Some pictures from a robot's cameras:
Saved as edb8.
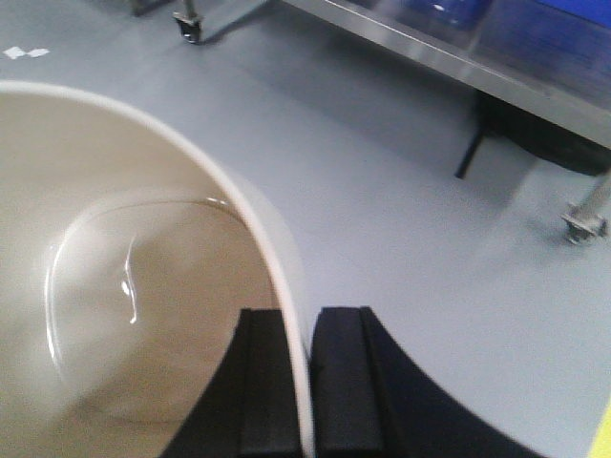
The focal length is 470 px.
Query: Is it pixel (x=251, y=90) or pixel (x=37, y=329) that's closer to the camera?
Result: Pixel (x=37, y=329).
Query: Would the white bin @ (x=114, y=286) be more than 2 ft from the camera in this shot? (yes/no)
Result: No.
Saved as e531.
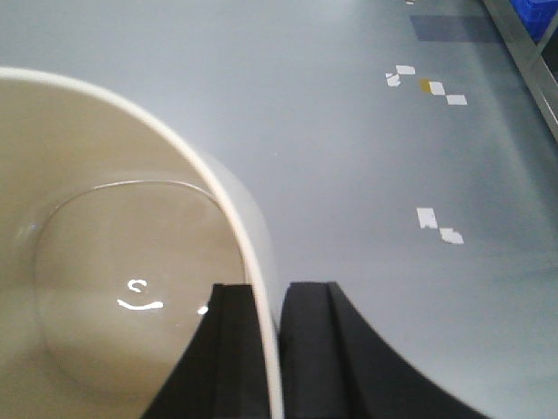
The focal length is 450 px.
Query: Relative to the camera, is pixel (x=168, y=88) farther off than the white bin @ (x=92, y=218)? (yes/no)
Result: Yes.
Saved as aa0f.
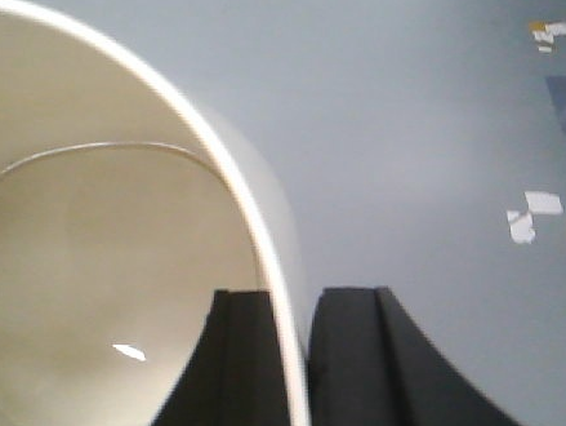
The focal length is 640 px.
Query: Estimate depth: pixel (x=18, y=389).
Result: Around 0.7 ft.
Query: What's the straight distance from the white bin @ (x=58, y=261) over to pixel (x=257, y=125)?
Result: Around 4.1 ft.
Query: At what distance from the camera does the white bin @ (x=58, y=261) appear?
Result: Around 0.7 ft.
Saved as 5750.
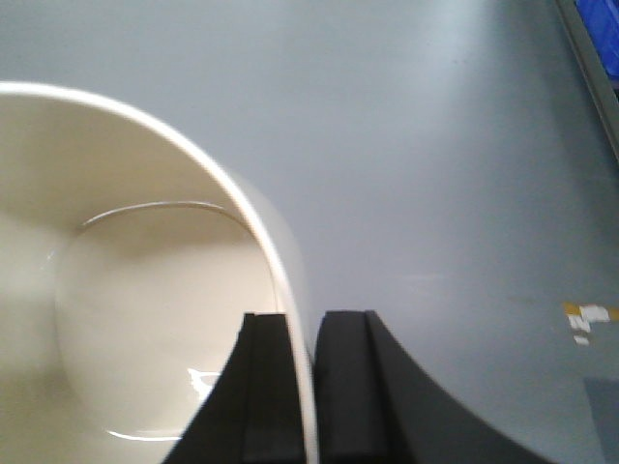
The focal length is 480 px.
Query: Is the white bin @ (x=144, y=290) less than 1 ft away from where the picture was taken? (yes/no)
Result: Yes.
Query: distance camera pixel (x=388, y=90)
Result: Around 5.6 ft.
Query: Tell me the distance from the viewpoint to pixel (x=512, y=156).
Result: Around 5.0 ft.
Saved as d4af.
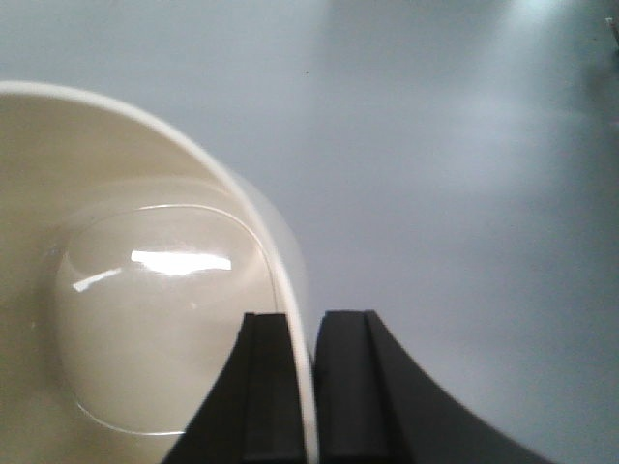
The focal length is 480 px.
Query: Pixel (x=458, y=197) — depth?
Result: Around 4.6 ft.
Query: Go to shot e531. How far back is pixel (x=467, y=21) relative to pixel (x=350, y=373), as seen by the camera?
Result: Around 4.0 ft.
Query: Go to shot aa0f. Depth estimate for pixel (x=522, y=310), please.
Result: Around 3.9 ft.
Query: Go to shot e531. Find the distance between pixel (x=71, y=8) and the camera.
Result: Around 3.7 ft.
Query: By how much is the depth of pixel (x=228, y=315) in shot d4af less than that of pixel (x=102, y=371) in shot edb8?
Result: 0.1 ft.
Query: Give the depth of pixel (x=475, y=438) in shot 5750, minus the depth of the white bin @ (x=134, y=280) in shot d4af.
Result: -0.3 ft.
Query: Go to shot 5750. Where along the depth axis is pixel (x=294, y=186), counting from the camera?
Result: Around 3.7 ft.
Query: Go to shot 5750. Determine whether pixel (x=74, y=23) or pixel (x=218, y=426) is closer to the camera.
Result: Pixel (x=218, y=426).
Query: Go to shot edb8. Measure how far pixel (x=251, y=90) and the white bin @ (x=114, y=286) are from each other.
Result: Around 4.4 ft.
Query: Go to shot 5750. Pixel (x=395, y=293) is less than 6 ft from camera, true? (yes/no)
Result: Yes.
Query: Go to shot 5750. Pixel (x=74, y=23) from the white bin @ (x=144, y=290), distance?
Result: Around 5.6 ft.
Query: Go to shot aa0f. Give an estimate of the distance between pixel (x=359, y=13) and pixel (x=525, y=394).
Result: Around 3.3 ft.
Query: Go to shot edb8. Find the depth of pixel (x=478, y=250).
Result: Around 4.3 ft.
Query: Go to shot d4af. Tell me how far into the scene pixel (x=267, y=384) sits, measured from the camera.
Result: Around 0.3 ft.
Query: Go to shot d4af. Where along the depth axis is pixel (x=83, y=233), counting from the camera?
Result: Around 0.6 ft.
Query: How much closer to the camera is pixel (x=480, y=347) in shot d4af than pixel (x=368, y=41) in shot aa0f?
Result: 1.5 ft.
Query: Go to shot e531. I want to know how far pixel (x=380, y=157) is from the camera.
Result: Around 4.8 ft.
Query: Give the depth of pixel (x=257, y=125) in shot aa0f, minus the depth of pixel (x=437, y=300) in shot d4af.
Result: 0.8 ft.
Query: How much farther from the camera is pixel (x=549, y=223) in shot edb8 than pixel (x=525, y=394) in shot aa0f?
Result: 0.8 ft.
